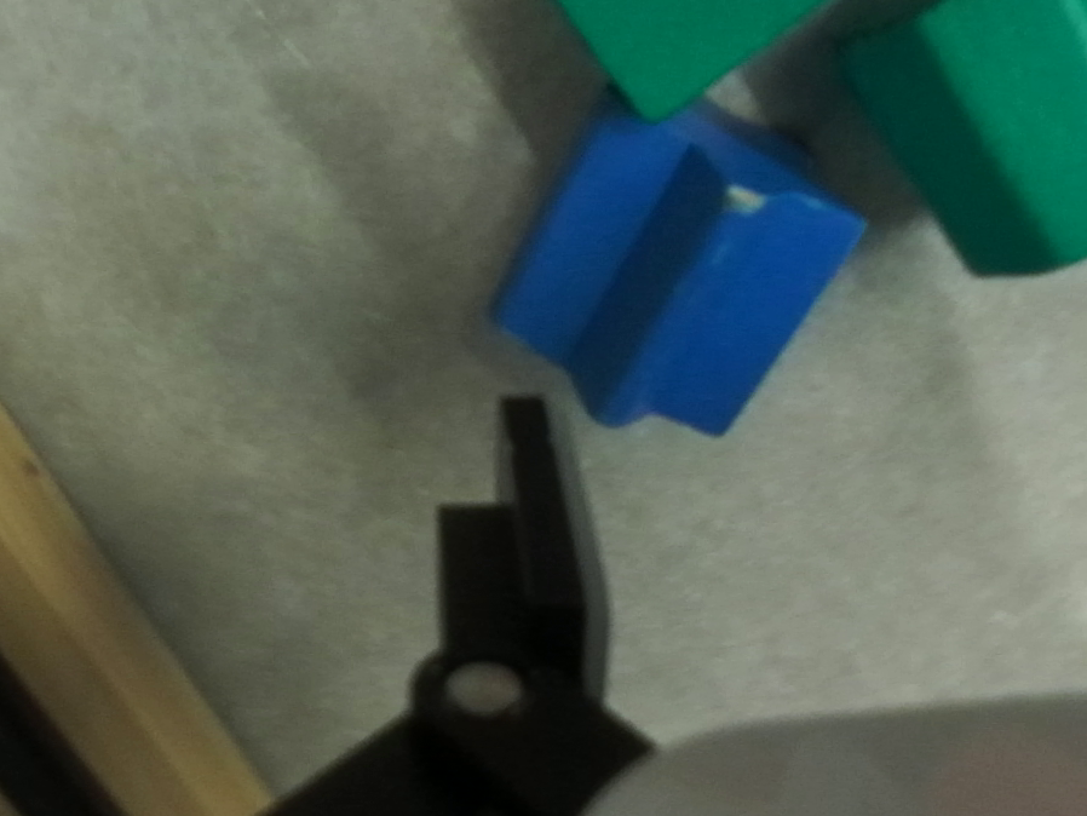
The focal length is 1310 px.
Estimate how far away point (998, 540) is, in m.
0.23
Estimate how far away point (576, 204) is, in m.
0.19
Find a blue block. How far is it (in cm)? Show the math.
Location: (683, 281)
Opposite edges: (578, 394), (761, 130)
Apparent span = √((761 - 578)² + (394 - 130)²) = 321 px
Real span ≈ 4.7 cm
Depth = focal length × real span / apparent span = 1310 × 4.7 / 321 = 19.2 cm
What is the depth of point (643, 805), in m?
0.08
